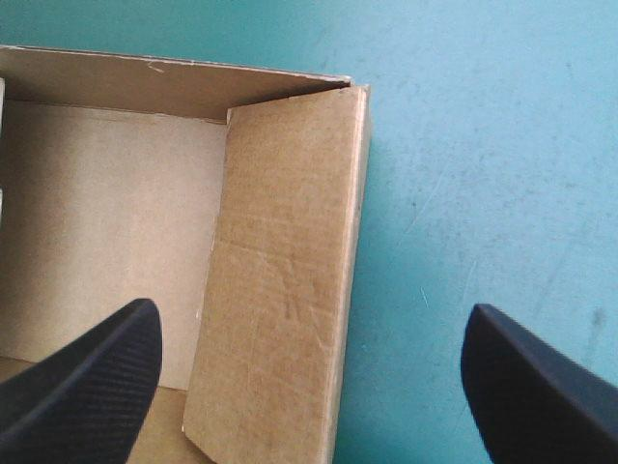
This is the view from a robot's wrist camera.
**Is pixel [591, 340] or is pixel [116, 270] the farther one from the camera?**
pixel [116, 270]

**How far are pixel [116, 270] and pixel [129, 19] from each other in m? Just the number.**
0.167

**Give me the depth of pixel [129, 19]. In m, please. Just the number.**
0.322

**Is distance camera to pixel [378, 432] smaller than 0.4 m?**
Yes

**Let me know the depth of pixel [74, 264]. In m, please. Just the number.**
0.321

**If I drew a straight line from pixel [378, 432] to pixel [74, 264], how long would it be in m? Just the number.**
0.222

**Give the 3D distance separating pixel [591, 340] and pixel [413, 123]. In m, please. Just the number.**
0.158

